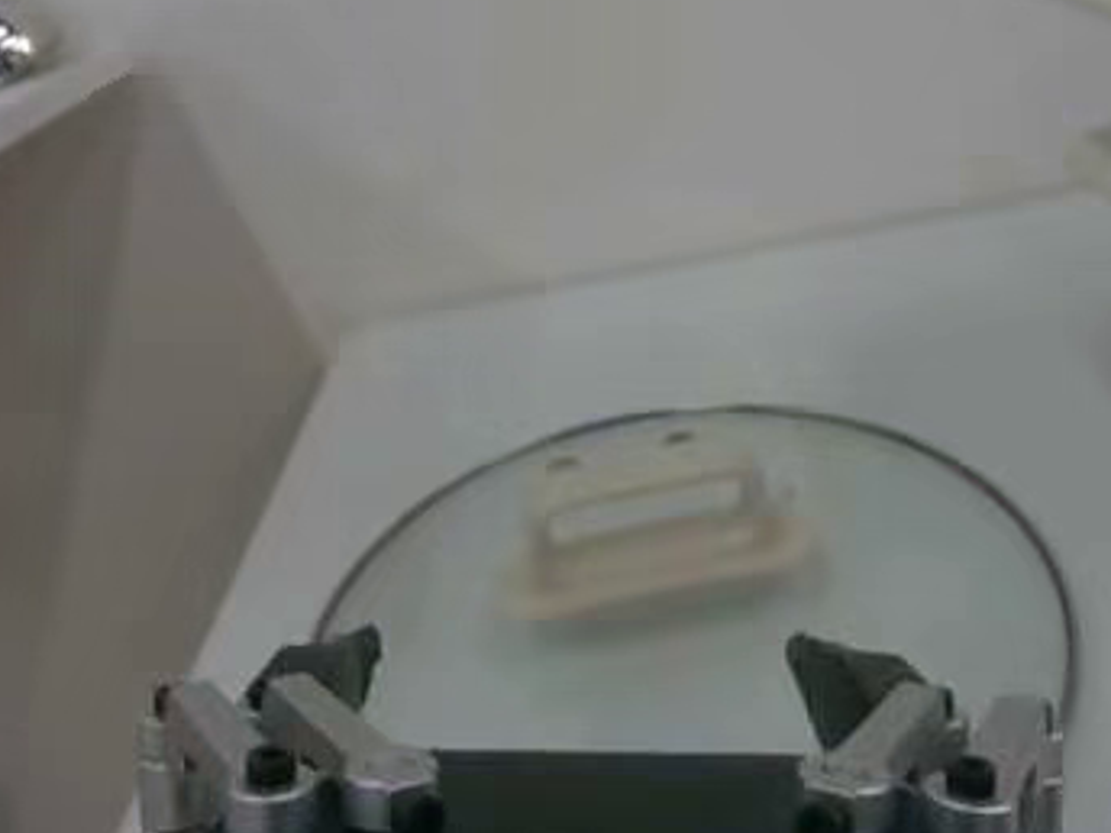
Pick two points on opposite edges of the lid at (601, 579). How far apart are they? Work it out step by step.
Physical size ≈ 27.9 cm
Edges: (347, 579), (1060, 579)
Size in the image = 1060 - 347 = 713 px
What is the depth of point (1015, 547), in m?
0.388
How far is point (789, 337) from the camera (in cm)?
55.7
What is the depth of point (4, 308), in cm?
70.4
